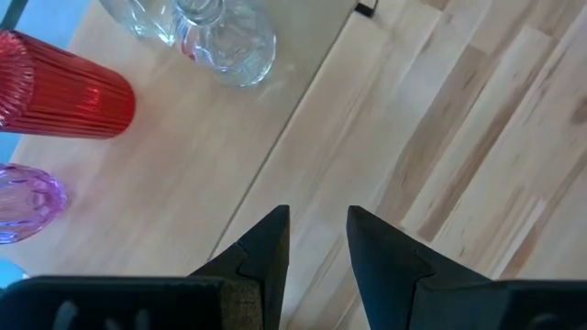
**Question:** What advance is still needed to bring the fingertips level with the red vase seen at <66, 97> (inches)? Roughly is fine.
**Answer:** ~3 inches

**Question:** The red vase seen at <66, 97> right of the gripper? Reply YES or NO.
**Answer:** NO

